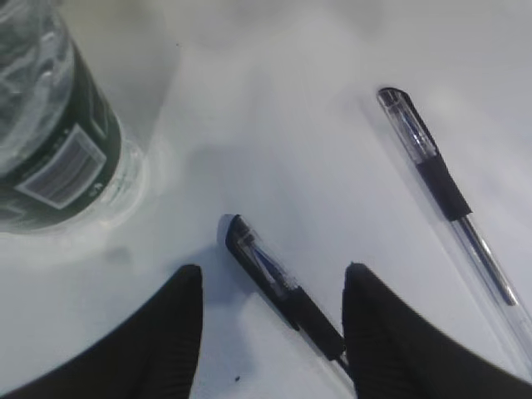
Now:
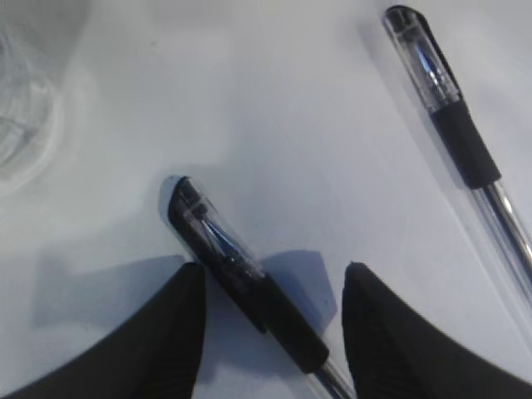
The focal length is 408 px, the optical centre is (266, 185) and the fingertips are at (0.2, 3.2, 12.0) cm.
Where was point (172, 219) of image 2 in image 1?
[229, 246]
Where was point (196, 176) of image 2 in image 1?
[245, 214]
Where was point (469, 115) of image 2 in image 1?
[445, 167]
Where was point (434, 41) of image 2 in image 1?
[415, 112]
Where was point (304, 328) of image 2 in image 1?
[328, 327]
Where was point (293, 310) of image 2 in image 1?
[320, 313]
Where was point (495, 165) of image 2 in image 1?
[466, 202]
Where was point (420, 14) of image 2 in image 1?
[404, 93]
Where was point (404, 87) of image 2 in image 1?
[395, 145]
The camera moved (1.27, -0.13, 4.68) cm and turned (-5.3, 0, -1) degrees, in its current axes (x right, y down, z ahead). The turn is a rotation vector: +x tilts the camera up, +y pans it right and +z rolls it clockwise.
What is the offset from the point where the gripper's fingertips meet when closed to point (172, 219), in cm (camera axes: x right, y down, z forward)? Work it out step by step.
Match in image 1: (229, 246)
Lens distortion: small
With the camera's turn undone = (229, 246) rotated by (5.3, 0, 1) degrees = (229, 207)
Parallax in x = 229 - 172 = 57 px
Pixels from centre = 229 - 266 = -37 px
Depth = (focal length * move right - pixels from centre * move ahead) / parallax = (408 * 1.27 - (-37) * 4.68) / 57 = (518.16 - (-173.16)) / 57 = 691.32 / 57 = 12.1 cm
Right of the camera = (x - centre x) * depth / focal length = (172 - 266) * 12.1 / 408 = -2.8 cm
Down from the camera = (y - centre y) * depth / focal length = (219 - 185) * 12.1 / 408 = 1.0 cm
Offset = (right, down, depth) - fingertips = (-2.8, 1.0, 12.1) - (0.2, 3.2, 12.0) = (-3.0, -2.2, 0.1) cm
Would closing now pinch that exact spot? no
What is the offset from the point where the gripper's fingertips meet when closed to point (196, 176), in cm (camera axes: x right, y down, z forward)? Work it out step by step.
Match in image 1: (245, 214)
Lens distortion: small
With the camera's turn undone = (245, 214) rotated by (5.3, 0, 1) degrees = (245, 176)
Parallax in x = 245 - 196 = 49 px
Pixels from centre = 245 - 266 = -21 px
Depth = (focal length * move right - pixels from centre * move ahead) / parallax = (408 * 1.27 - (-21) * 4.68) / 49 = (518.16 - (-98.28)) / 49 = 616.44 / 49 = 12.6 cm
Right of the camera = (x - centre x) * depth / focal length = (196 - 266) * 12.6 / 408 = -2.2 cm
Down from the camera = (y - centre y) * depth / focal length = (176 - 185) * 12.6 / 408 = -0.3 cm
Offset = (right, down, depth) - fingertips = (-2.2, -0.3, 12.6) - (0.2, 3.2, 12.0) = (-2.4, -3.5, 0.6) cm
Would closing now pinch that exact spot? no
